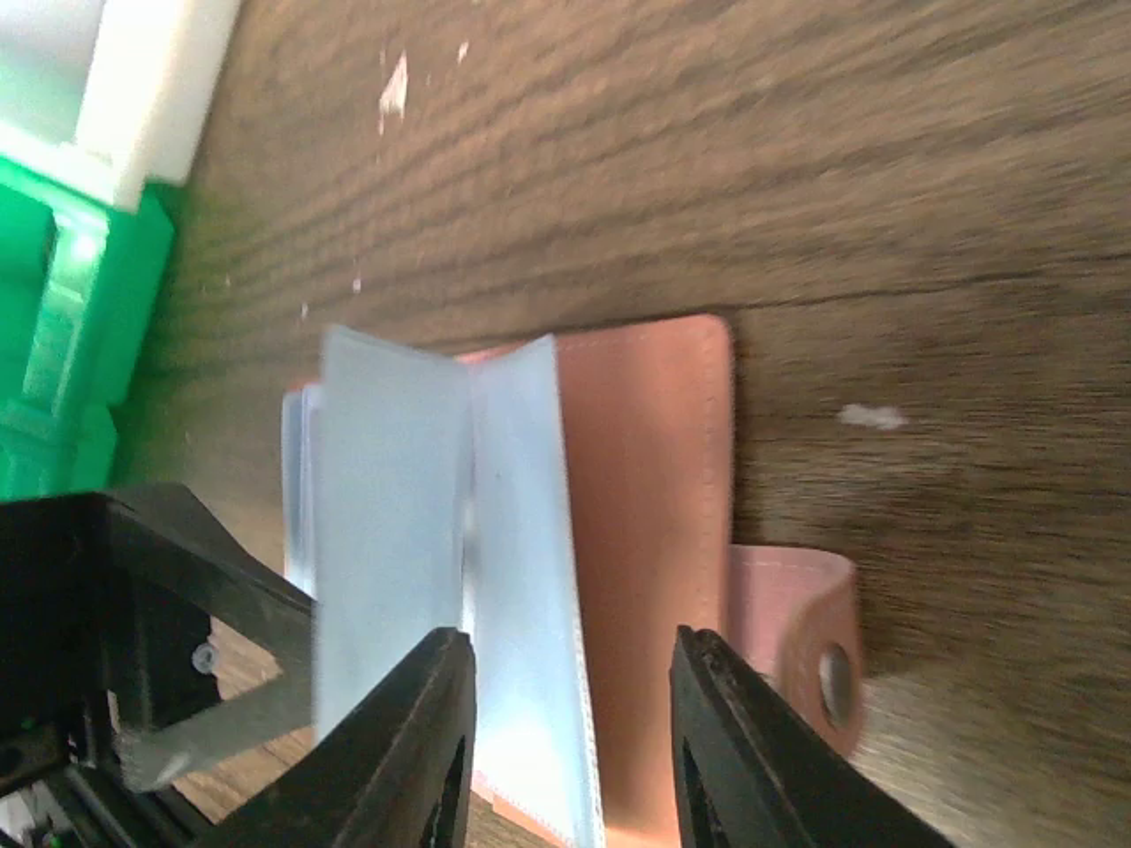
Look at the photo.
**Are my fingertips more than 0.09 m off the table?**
No

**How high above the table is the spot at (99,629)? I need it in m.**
0.068 m

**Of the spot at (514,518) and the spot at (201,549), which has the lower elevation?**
The spot at (514,518)

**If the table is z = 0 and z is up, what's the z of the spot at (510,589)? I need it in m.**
0.017 m

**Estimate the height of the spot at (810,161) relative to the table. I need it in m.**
0.000 m

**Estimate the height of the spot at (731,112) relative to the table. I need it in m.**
0.000 m

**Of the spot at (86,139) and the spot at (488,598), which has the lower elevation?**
The spot at (488,598)

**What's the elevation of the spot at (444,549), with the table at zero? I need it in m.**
0.025 m

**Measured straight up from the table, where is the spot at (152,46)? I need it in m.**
0.033 m

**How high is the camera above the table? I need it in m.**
0.114 m

